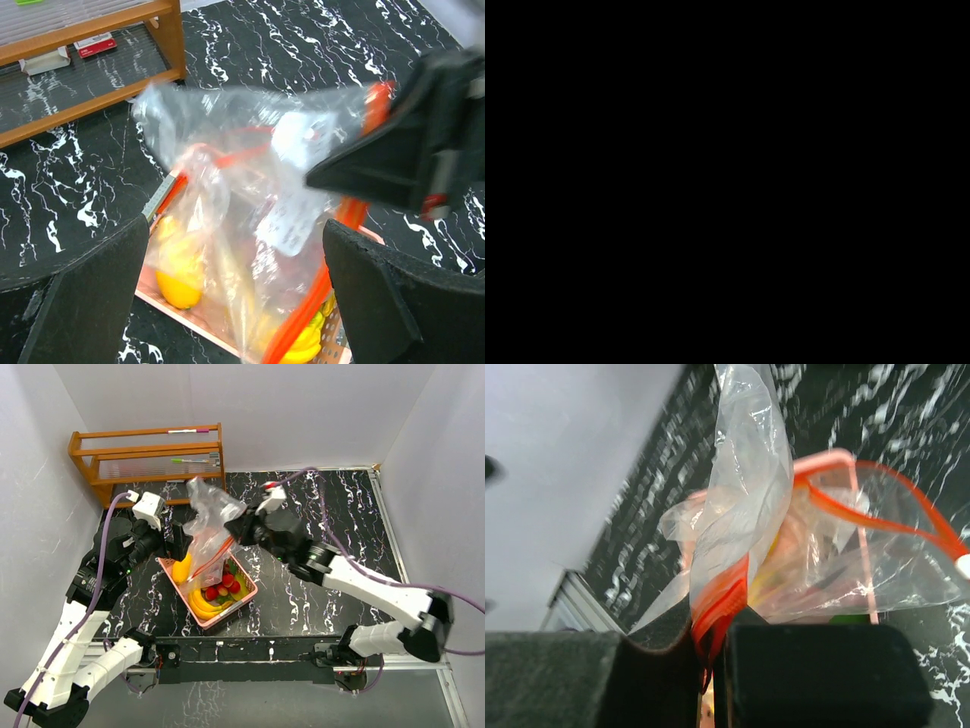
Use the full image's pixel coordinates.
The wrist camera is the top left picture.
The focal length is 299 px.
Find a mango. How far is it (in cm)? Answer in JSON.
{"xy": [177, 286], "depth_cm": 36.1}
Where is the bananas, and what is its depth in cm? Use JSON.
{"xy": [312, 345], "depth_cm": 35.5}
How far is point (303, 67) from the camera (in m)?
0.594
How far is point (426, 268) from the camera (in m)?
0.083
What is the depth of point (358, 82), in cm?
59.1
